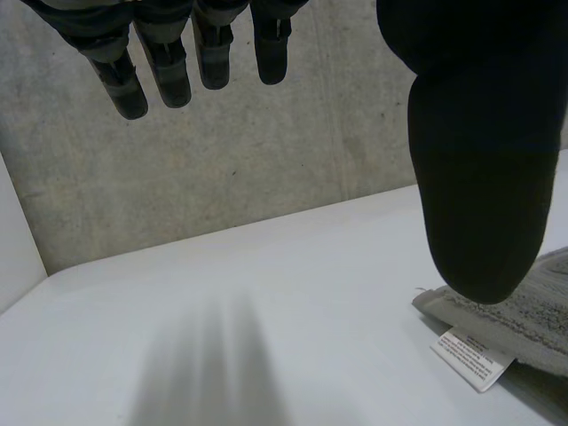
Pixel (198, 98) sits 612 mm from the camera.
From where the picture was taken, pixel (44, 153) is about 578 mm away.
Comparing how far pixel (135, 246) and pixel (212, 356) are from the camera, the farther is pixel (135, 246).
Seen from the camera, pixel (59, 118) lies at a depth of 573 mm.
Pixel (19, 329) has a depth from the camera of 403 mm.
